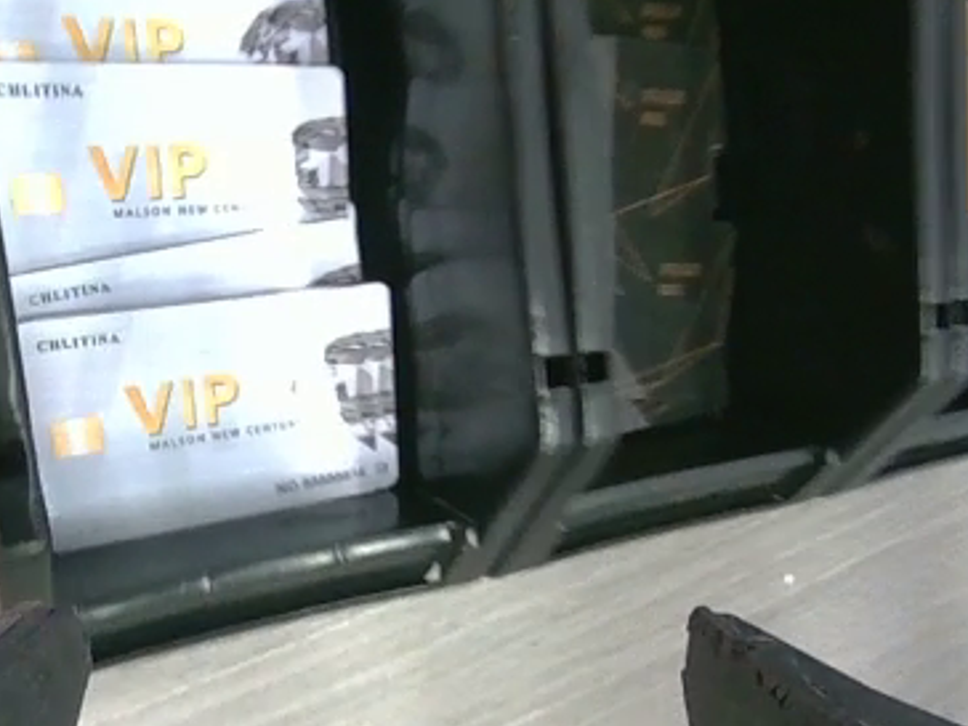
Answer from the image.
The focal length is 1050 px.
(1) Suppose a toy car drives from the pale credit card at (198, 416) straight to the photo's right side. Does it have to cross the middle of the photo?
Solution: Yes
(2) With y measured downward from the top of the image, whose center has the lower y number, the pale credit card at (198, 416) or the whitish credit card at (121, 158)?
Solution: The whitish credit card
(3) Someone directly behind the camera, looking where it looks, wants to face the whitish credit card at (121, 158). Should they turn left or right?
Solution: Left
